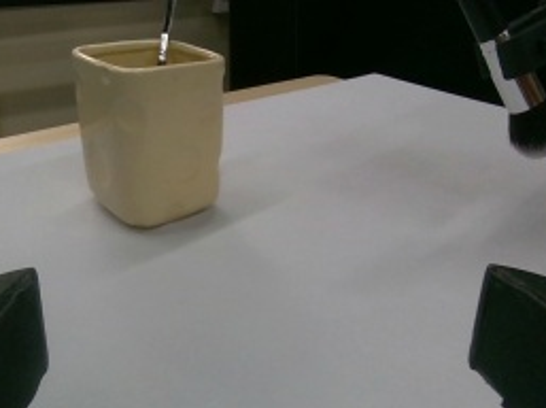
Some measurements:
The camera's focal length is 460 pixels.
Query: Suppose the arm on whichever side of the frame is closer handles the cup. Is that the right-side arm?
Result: no
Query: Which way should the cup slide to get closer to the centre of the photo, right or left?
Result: right
